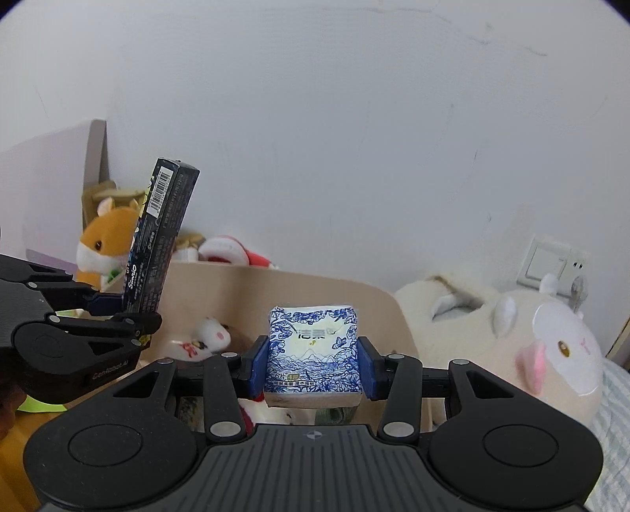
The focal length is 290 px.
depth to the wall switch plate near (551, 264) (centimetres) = 37.4
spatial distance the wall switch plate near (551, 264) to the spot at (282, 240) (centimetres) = 45.8
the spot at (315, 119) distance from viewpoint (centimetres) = 36.7
